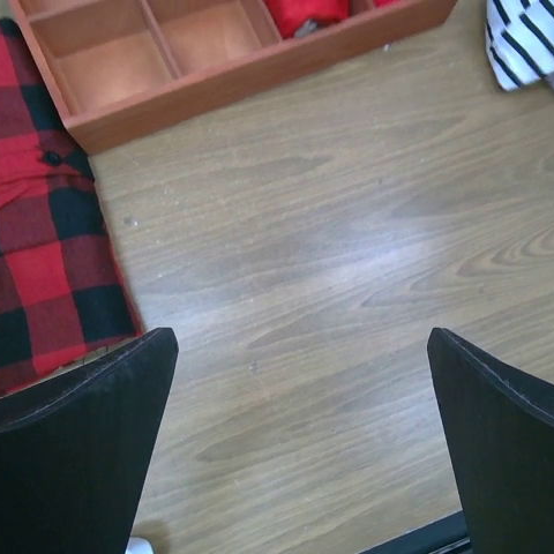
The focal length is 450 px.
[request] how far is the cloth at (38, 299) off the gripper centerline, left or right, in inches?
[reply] 7.7 in left.
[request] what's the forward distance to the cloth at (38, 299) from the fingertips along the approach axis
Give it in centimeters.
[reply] 11.5 cm.
